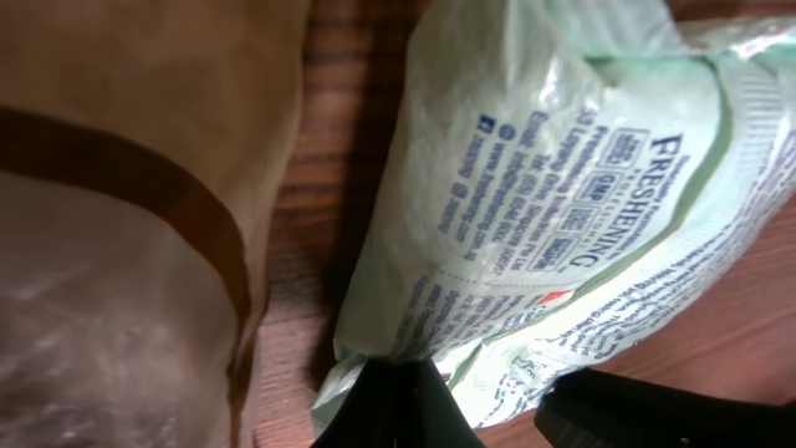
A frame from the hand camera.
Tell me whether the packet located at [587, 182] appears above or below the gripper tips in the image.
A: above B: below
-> A
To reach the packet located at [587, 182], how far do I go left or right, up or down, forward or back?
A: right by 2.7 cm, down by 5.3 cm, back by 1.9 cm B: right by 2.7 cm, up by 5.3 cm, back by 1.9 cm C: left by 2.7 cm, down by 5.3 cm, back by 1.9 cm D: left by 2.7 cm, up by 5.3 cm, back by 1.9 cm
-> B
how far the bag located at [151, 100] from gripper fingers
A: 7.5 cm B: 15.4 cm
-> A
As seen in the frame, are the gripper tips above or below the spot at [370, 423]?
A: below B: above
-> B
